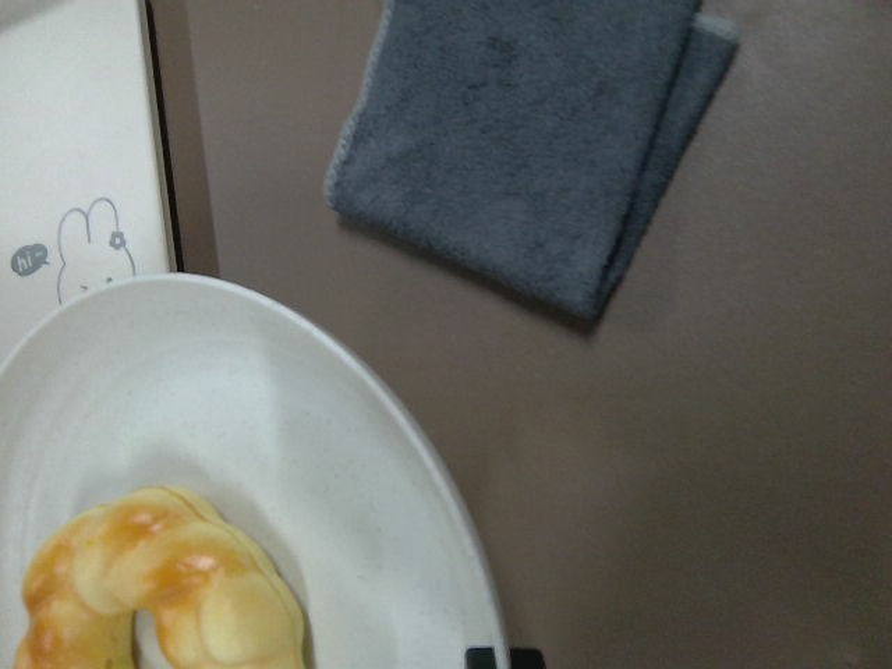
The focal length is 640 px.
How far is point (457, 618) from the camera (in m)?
0.162
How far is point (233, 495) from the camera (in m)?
0.193
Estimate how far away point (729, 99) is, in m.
0.233
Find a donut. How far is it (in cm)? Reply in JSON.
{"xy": [156, 551], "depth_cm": 17.9}
